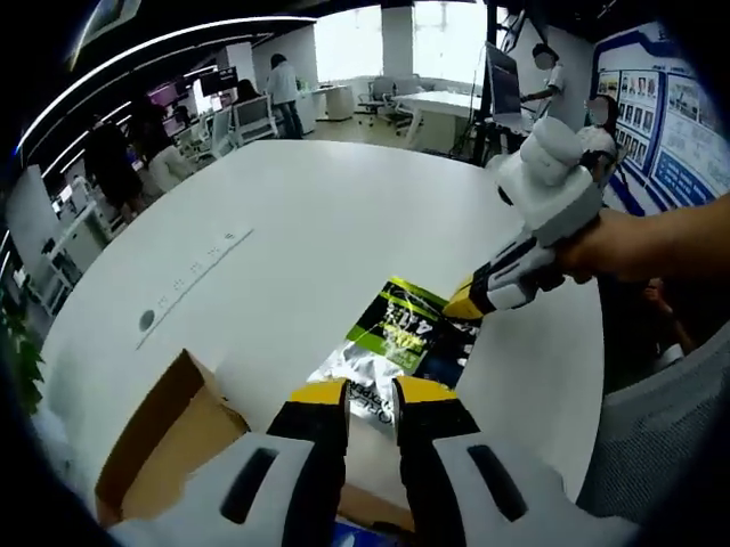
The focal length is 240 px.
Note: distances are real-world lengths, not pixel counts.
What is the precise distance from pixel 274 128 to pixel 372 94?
2283mm

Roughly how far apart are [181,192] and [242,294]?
23.81 inches

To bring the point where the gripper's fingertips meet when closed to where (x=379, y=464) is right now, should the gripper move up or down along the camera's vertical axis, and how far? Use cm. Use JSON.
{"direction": "down", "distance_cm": 11.1}

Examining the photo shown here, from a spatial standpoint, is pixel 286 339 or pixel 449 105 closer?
pixel 286 339

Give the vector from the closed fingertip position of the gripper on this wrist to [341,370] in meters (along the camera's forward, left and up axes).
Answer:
(0.091, 0.027, -0.044)

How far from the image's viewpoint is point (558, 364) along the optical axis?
7.71 inches

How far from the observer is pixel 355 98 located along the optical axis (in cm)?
388.9

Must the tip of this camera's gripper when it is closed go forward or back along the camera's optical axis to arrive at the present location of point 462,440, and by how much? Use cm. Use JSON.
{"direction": "back", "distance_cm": 7.5}

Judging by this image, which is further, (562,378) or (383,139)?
(383,139)

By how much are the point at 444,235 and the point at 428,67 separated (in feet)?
15.513

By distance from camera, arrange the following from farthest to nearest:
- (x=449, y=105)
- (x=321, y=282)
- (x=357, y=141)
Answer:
(x=357, y=141) > (x=449, y=105) > (x=321, y=282)

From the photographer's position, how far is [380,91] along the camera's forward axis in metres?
3.408

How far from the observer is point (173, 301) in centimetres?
27.4

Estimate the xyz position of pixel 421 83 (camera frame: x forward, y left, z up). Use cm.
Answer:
(337.4, -89.1, 345.2)

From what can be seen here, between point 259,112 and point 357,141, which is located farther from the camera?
point 357,141

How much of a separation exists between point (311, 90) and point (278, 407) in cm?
483.0

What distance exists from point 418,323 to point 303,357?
0.400 feet

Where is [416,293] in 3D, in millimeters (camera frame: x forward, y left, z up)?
(267, -49, -24)

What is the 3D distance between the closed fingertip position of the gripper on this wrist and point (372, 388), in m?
0.096

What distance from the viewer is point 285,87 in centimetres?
243.4

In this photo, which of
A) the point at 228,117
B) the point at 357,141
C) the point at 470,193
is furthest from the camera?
the point at 357,141

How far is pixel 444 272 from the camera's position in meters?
0.295

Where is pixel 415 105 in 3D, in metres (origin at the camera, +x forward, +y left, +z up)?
(1.665, -0.362, 1.405)

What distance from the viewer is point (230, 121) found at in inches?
71.47

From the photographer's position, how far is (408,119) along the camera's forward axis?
3.467m

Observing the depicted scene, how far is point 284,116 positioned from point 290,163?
3147 millimetres

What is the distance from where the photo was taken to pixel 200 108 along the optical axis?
294.2cm
